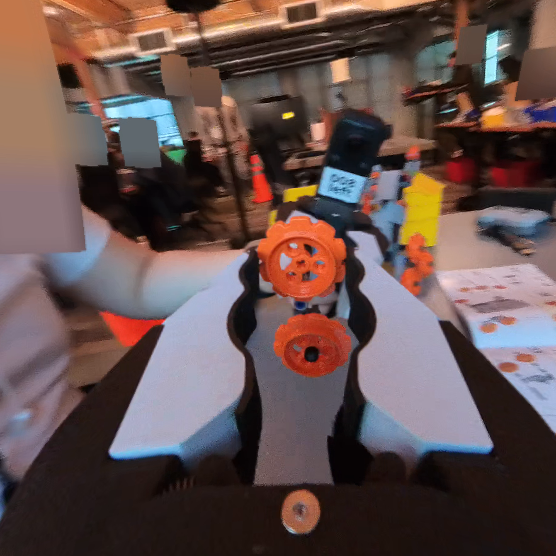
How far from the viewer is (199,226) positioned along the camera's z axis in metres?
3.960

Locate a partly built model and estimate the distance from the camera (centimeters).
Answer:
[413,265], 43.2 centimeters

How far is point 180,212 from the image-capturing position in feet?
11.783

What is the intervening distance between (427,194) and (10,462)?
0.576 metres

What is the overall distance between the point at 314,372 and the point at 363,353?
0.256 ft

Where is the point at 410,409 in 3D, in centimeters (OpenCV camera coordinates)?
(2.8, 2.7, 6.7)

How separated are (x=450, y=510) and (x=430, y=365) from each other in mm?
33

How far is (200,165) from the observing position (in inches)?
147.68

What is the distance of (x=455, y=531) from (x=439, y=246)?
0.565m

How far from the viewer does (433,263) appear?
49.3 centimetres

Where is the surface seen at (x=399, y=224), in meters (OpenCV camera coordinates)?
(0.163, -0.070, 0.427)

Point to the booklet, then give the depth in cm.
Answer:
(554, 355), 26.4 cm

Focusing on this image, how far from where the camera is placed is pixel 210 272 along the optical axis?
1.471 ft

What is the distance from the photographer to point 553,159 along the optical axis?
8.629 ft

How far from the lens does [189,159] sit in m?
3.644

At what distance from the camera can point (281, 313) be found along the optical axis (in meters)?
0.444
